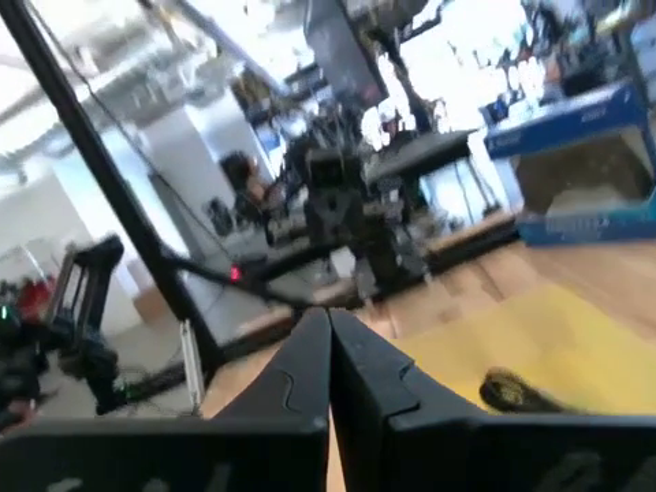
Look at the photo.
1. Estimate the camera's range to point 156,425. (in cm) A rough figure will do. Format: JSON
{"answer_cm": 3}
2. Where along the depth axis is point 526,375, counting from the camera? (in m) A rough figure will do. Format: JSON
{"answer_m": 0.44}
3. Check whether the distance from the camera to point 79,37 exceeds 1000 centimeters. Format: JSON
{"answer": false}
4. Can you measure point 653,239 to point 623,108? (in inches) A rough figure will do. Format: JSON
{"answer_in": 6}
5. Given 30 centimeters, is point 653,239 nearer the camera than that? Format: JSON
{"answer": false}
